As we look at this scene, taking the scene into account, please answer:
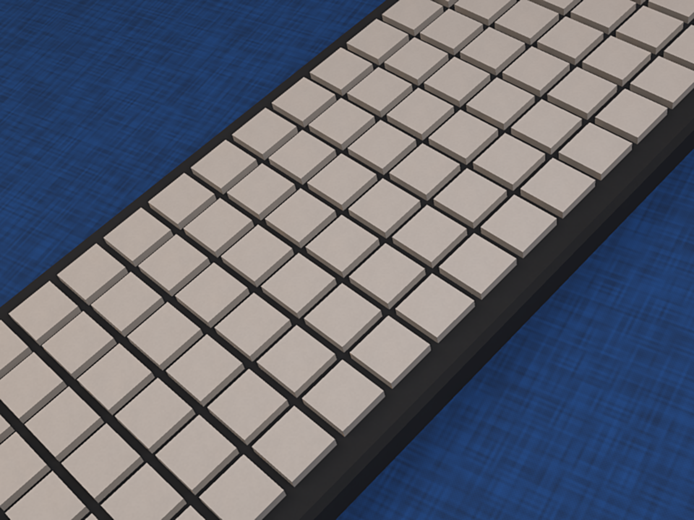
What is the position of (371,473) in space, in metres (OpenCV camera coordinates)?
(0.007, 0.057, 0.269)

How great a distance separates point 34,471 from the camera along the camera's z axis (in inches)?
10.83

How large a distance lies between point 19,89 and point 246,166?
13.0 cm

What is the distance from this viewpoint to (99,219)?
1.164ft

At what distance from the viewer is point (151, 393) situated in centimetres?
28.4

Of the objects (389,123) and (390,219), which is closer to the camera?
(390,219)

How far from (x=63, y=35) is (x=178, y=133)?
91 mm

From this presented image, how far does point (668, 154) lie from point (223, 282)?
0.472 feet

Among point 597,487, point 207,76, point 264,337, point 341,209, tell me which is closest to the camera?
point 597,487

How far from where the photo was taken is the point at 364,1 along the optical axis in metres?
0.406

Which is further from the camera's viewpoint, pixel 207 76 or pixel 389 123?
pixel 207 76

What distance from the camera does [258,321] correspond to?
29.4 centimetres

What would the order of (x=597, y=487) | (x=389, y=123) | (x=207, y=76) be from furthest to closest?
(x=207, y=76) > (x=389, y=123) > (x=597, y=487)

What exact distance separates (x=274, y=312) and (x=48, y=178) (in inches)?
5.01

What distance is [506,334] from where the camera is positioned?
0.950ft

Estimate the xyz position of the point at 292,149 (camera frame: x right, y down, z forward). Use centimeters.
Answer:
(-1.8, -3.7, 33.6)

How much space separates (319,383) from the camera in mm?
277

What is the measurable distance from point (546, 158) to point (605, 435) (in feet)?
0.304

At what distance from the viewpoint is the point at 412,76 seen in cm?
34.8

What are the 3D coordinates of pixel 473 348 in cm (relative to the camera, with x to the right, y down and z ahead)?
(3.6, 2.5, 28.0)

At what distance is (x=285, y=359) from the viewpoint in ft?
0.932

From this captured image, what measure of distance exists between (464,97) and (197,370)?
0.130 metres

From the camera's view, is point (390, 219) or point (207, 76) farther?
point (207, 76)
